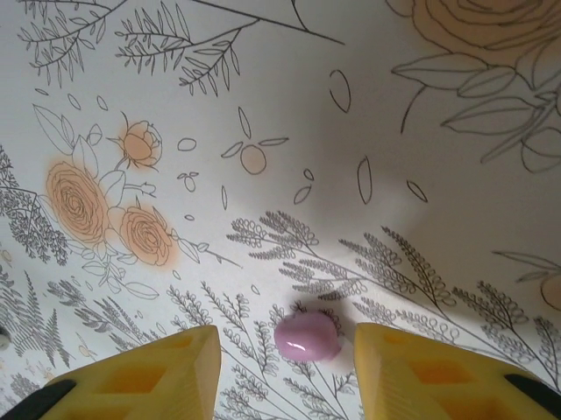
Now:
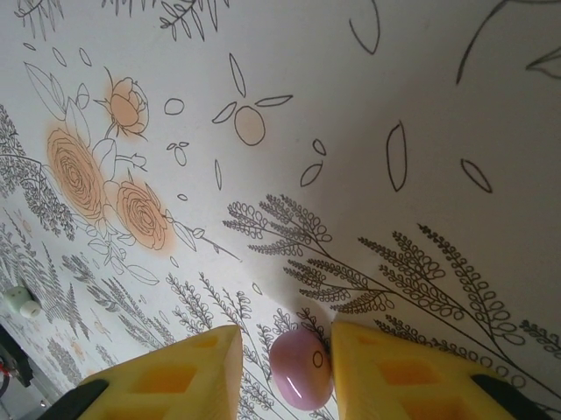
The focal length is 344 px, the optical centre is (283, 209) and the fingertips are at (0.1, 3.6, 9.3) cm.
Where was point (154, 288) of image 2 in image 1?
[153, 302]
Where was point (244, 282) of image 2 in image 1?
[244, 285]
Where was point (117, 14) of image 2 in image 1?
[139, 72]
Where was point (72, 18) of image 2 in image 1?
[92, 72]
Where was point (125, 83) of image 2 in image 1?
[141, 125]
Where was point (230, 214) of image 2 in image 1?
[233, 229]
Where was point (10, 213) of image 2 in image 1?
out of view
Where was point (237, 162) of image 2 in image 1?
[242, 187]
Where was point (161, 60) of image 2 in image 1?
[178, 109]
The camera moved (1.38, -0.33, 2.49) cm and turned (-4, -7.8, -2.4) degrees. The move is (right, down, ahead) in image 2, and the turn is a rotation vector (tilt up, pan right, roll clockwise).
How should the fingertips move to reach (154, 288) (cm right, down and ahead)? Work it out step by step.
In image 1: (153, 302)
Lens distortion: small
With the camera's turn undone = (153, 302) rotated by (4, 7.8, 2.4) degrees = (203, 269)
Disparity in x = 203 - 154 = 49 px
Pixels from centre = 203 - 283 = -80 px
Depth = (focal length × move right - pixels from centre × move ahead) / disparity = (344 × 1.38 - (-80) × 2.49) / 49 = (474.72 - (-199.2)) / 49 = 673.92 / 49 = 13.8 cm
Right of the camera = (x - centre x) × depth / focal length = (154 - 283) × 13.8 / 344 = -5.2 cm
Down from the camera = (y - centre y) × depth / focal length = (288 - 209) × 13.8 / 344 = 3.2 cm
From the fingertips = (right, down, depth) - fingertips = (-5.2, 3.2, 13.8) - (0.1, 3.6, 9.3) = (-5.3, -0.4, 4.5) cm
Between the fingers? no
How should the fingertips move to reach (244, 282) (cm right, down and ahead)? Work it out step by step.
In image 1: (244, 285)
Lens distortion: small
With the camera's turn undone = (244, 285) rotated by (4, 7.8, 2.4) degrees = (289, 259)
Disparity in x = 289 - 244 = 45 px
Pixels from centre = 289 - 283 = 6 px
Depth = (focal length × move right - pixels from centre × move ahead) / disparity = (344 × 1.38 - 6 × 2.49) / 45 = (474.72 - 14.94) / 45 = 459.78 / 45 = 10.2 cm
Right of the camera = (x - centre x) × depth / focal length = (244 - 283) × 10.2 / 344 = -1.2 cm
Down from the camera = (y - centre y) × depth / focal length = (282 - 209) × 10.2 / 344 = 2.2 cm
From the fingertips = (right, down, depth) - fingertips = (-1.2, 2.2, 10.2) - (0.1, 3.6, 9.3) = (-1.3, -1.4, 0.9) cm
Between the fingers? maybe
